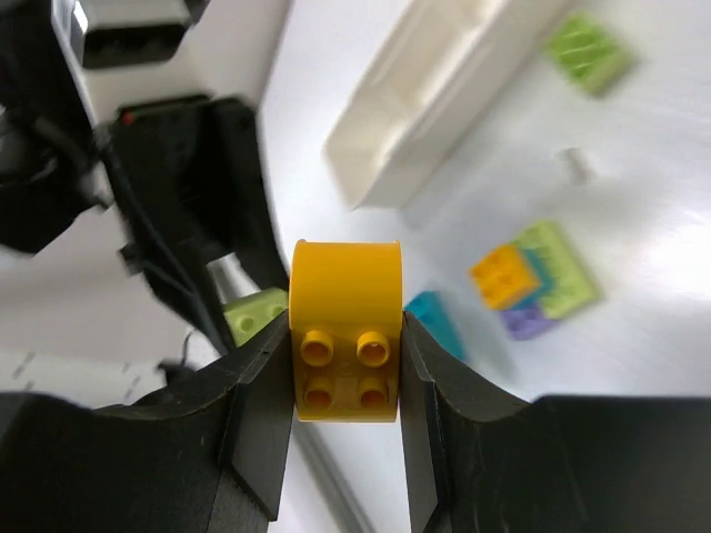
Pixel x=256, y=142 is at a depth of 23.5 centimeters.
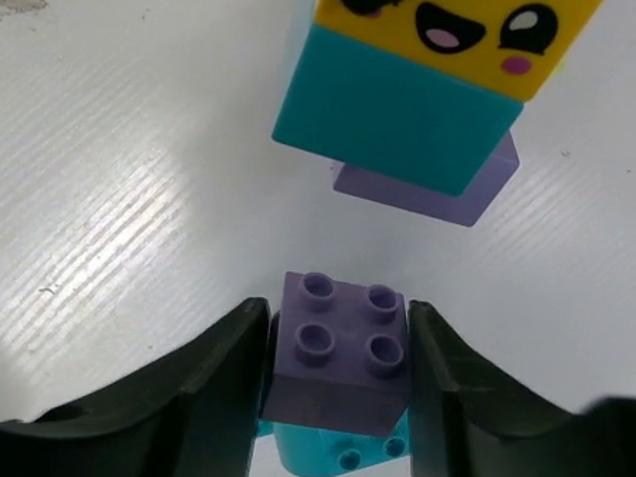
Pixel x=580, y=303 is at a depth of 25.9 centimeters.
